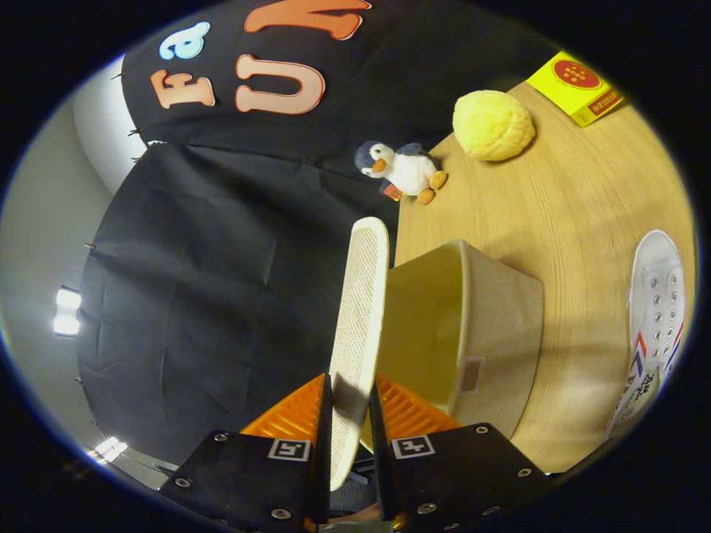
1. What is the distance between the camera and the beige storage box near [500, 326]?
Approx. 188 mm
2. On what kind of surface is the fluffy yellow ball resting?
It is resting on a surface with a light wood-grain finish.
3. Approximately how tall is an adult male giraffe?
An adult male giraffe is typically about five to five and a half metres tall.
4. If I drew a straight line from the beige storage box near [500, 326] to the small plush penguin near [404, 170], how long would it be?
Approx. 452 mm
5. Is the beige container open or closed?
The beige container is open.
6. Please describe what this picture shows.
The picture shows a gripper with orange and black fingers holding a flat, off-white, elongated object near a beige container, with a plush penguin, a fluffy yellow ball, a yellow box and a white shoe nearby.
